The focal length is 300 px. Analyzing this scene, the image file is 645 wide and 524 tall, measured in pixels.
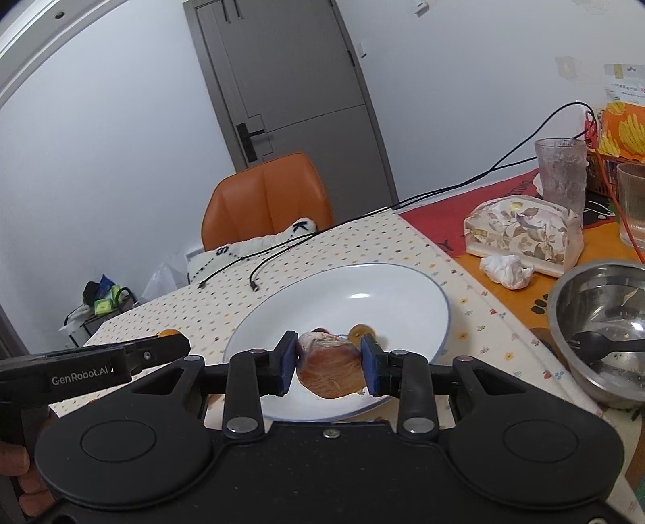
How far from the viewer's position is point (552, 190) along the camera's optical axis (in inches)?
12.03

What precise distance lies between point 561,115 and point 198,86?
1.741 m

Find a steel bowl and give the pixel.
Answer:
(597, 306)

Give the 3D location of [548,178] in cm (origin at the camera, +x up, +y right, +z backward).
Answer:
(11.4, 28.3, -30.6)

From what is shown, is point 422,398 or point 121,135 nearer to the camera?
point 422,398

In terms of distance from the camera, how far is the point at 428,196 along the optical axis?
1.866 feet

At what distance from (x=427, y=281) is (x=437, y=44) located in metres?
1.002

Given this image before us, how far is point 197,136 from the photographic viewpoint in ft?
4.968

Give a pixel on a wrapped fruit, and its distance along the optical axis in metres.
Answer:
(329, 371), 0.118 metres

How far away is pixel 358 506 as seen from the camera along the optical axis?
0.036m

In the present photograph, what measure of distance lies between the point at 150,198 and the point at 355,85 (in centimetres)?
141.7

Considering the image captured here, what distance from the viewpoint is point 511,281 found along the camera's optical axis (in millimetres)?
268

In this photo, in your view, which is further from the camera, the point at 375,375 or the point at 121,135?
the point at 121,135

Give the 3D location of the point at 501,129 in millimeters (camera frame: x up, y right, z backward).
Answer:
(416, 516, -740)

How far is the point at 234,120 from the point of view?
1.517 m

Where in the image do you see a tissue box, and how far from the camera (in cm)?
(524, 234), 27.5 cm

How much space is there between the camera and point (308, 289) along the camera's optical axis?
1.129ft

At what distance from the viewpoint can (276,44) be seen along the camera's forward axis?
1387mm

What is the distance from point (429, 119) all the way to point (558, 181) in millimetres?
978

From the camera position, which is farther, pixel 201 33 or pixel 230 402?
pixel 201 33
